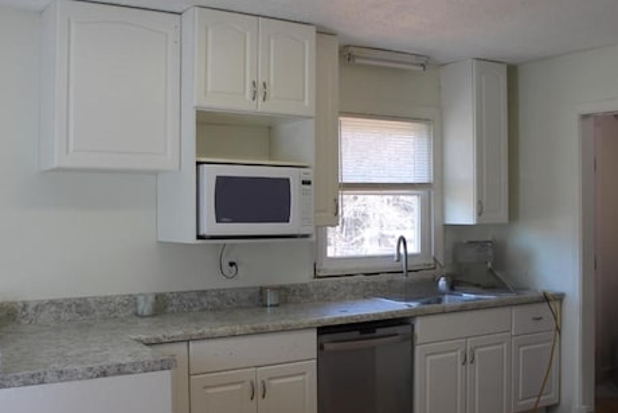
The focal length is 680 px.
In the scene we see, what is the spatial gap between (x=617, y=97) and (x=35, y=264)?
327 cm

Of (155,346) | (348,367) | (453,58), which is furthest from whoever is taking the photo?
(453,58)

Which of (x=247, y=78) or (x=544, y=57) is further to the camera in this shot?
(x=544, y=57)

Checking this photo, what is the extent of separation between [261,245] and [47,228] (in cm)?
113

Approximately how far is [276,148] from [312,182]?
41 centimetres

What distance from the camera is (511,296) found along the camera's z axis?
403 centimetres

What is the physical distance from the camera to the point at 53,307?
10.2 feet

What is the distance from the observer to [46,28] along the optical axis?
9.94 feet

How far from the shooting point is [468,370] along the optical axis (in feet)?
12.5

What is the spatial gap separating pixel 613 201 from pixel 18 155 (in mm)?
4246

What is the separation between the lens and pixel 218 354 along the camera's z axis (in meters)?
2.94

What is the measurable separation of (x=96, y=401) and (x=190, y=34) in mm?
1712

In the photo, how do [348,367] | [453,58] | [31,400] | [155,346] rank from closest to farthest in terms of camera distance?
[31,400] → [155,346] → [348,367] → [453,58]

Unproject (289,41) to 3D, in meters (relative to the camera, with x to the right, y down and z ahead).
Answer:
(-0.10, -0.81, 3.34)

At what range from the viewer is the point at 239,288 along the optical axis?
361 cm

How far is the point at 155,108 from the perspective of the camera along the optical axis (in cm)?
309

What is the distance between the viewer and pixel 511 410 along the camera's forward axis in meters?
4.01

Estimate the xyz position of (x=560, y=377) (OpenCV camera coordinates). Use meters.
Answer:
(1.57, 1.06, 4.25)

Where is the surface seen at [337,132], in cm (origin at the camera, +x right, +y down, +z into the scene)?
(16, -40, 369)

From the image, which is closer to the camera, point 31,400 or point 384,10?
point 31,400

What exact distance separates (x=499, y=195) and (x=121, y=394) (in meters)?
2.91

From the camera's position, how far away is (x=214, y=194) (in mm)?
3082

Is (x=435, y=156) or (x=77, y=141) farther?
(x=435, y=156)
